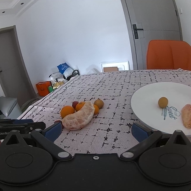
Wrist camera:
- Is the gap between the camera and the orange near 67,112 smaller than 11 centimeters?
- Nope
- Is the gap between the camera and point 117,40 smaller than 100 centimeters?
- Nope
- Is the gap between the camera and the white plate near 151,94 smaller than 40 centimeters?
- Yep
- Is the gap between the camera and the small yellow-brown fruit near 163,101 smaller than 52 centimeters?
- Yep
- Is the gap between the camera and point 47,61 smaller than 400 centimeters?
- Yep
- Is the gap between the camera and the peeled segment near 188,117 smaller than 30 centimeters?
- Yep
